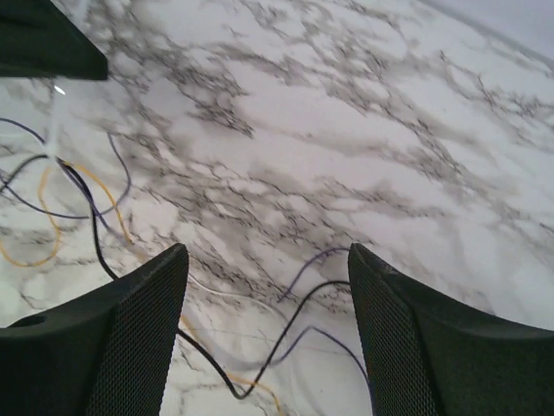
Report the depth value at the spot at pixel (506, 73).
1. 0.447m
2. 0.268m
1. 0.447m
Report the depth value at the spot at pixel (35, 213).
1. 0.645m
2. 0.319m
2. 0.319m
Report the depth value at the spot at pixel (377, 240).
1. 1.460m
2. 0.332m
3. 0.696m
2. 0.332m
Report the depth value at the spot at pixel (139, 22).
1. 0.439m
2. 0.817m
1. 0.439m
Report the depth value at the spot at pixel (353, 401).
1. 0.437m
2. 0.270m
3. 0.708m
2. 0.270m
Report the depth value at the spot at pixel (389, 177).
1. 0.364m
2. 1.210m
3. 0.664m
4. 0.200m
1. 0.364m
